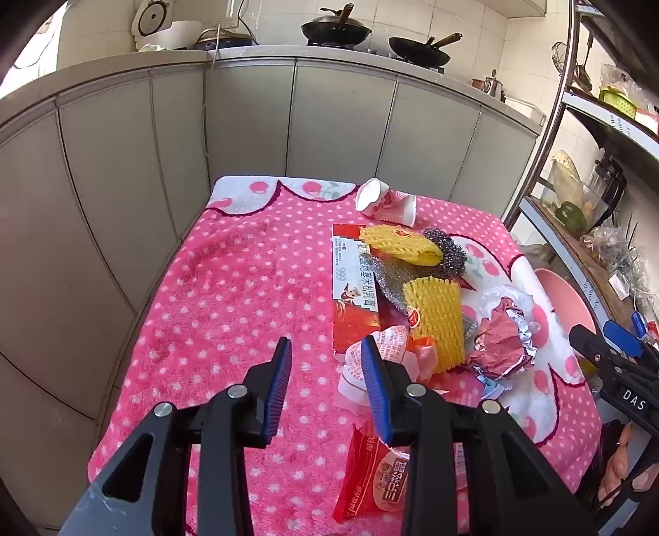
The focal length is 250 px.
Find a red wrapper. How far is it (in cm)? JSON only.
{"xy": [370, 473], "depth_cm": 10.6}
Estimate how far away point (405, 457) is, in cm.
10.3
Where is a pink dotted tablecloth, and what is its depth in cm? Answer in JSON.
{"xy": [231, 297], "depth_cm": 22.7}
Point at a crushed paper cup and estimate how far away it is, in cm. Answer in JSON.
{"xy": [385, 202], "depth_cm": 33.8}
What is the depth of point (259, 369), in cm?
9.0
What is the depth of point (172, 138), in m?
0.658
